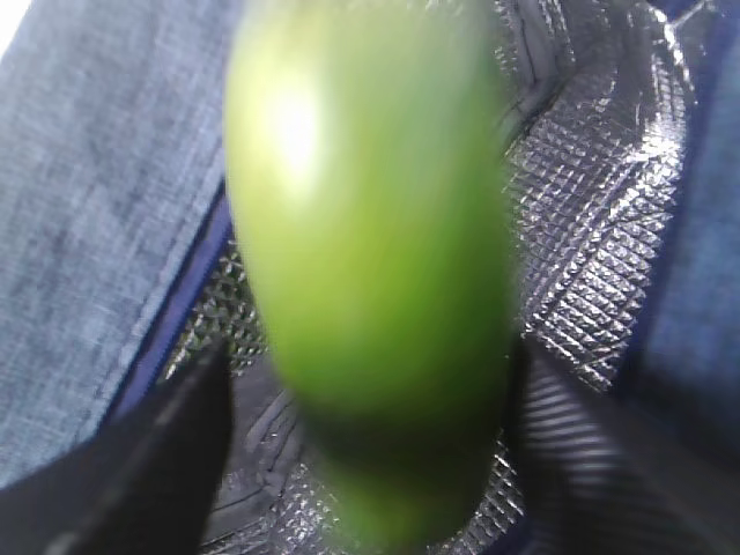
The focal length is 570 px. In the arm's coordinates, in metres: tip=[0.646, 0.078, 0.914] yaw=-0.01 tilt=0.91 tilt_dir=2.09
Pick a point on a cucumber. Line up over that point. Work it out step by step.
Cucumber: at (371, 254)
Going straight down, the gripper lands at: (367, 375)
Gap right in the image ≈ 0.024 m
Gap up in the image ≈ 0.012 m
Image right, in the arm's axes = (cos(yaw), sin(yaw)) = (cos(-0.01), sin(-0.01)) = (1.000, -0.010)
Image up, in the arm's axes = (-sin(yaw), cos(yaw)) = (0.010, 1.000)
Move = gap right · image right + gap up · image up = 0.024 · (1.000, -0.010) + 0.012 · (0.010, 1.000) = (0.024, 0.012) m
Goal = tip + move = (0.646, 0.078) + (0.024, 0.012) = (0.670, 0.090) m
Length of the move = √(0.024² + 0.012²) = 0.027 m
Lined up before moving (within 0.02 m)? 0.027 ≥ 0.02, so no
